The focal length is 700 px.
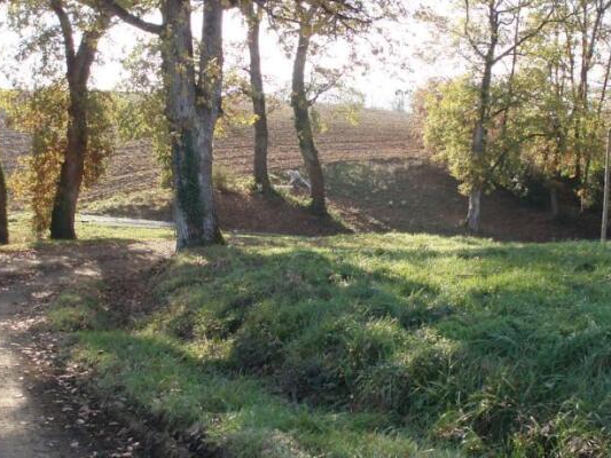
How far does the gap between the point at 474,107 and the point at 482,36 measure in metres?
3.11

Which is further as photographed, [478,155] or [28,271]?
[478,155]

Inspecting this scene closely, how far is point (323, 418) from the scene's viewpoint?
6.13 metres

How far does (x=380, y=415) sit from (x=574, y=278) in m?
3.26

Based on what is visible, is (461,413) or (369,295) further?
(369,295)

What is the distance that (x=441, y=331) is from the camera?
22.8ft

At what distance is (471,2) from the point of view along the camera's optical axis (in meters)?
30.4

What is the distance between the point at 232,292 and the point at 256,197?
82.4ft

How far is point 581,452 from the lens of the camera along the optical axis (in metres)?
4.88

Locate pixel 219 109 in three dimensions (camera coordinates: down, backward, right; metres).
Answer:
(-2.85, -16.71, -2.05)

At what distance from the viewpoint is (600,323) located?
6.30 meters

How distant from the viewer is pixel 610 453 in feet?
15.6

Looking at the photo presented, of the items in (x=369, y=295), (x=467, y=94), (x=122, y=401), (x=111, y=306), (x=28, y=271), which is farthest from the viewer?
(x=467, y=94)

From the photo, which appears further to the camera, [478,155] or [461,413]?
[478,155]

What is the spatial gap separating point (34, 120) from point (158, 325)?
15112mm

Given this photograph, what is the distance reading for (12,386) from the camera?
812 cm

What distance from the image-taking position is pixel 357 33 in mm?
16091

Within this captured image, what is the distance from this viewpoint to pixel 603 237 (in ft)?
68.7

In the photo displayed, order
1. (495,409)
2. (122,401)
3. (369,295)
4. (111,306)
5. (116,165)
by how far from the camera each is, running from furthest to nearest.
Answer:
1. (116,165)
2. (111,306)
3. (369,295)
4. (122,401)
5. (495,409)

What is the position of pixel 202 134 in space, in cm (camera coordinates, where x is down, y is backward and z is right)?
(-216, -1600, -235)

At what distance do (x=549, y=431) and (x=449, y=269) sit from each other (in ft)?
13.9

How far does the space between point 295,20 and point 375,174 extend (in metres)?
29.1

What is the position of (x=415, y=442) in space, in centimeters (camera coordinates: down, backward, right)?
(166, -543, 86)
